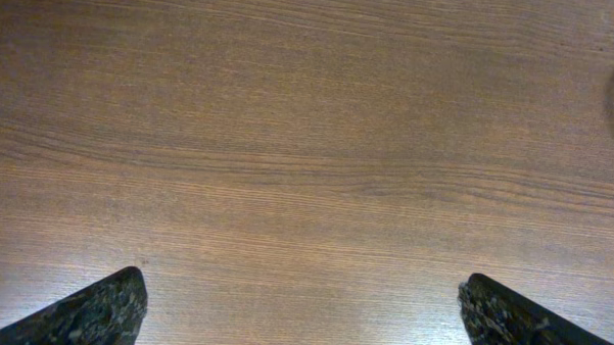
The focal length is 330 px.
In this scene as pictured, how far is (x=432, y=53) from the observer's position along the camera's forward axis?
35.9cm

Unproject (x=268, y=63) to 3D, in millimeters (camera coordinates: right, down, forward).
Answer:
(-41, -116, 352)

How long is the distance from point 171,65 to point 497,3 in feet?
1.20

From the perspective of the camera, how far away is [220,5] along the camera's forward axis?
353mm

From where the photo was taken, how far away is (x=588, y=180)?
35.8cm

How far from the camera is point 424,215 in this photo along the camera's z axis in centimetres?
35.0

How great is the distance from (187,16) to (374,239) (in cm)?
30.7

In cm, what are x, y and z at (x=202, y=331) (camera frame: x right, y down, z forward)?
(-10.5, 16.1, 33.6)

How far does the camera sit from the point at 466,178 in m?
0.35

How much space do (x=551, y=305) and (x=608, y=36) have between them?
30.9cm

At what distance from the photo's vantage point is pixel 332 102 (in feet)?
1.16

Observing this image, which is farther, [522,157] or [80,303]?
[522,157]

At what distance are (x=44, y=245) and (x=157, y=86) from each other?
0.645 ft

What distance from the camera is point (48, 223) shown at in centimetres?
33.5

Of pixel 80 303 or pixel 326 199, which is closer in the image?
pixel 80 303

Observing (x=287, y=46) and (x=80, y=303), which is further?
(x=287, y=46)

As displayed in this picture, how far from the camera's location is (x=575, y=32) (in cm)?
36.6

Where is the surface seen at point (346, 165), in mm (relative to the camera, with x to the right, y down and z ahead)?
(42, -7, 349)

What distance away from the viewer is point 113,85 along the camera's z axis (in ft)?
1.13

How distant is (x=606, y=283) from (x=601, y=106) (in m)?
0.20

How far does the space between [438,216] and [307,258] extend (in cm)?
14.6
